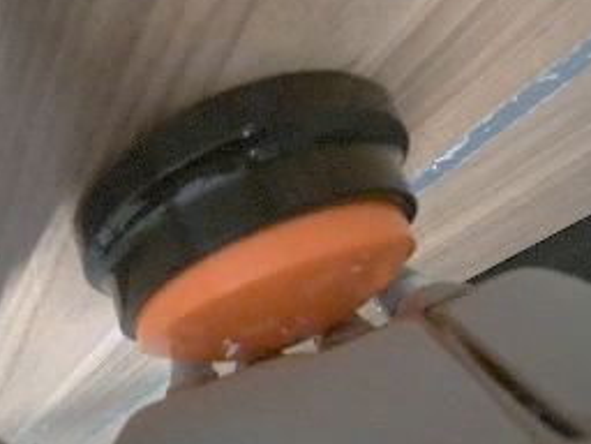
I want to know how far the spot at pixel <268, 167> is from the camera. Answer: 9.8 centimetres
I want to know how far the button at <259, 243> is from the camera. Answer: 8.9 centimetres
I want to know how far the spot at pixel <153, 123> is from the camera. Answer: 9.8 centimetres
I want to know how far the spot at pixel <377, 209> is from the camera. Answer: 10.4 centimetres
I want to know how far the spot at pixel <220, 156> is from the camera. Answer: 9.7 centimetres
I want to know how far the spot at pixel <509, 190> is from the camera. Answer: 25.5 centimetres
